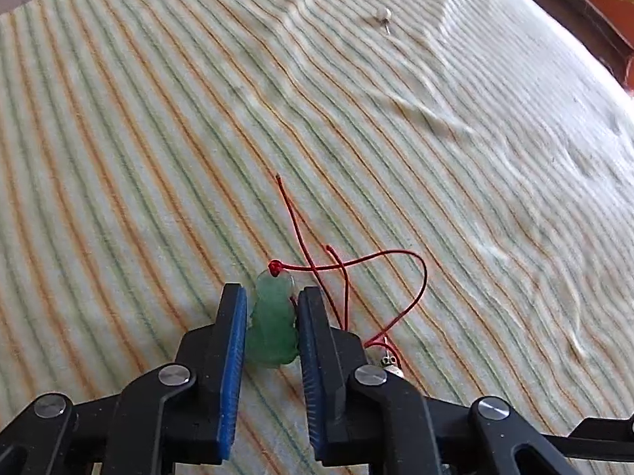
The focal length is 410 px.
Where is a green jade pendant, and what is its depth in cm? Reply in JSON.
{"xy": [272, 330], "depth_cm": 11.6}
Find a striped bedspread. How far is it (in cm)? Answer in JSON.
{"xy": [71, 175], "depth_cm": 14.4}
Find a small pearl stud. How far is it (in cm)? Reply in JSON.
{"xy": [385, 14], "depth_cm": 22.5}
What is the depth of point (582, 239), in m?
0.16
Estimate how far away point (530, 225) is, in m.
0.16
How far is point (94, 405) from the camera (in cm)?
7.2
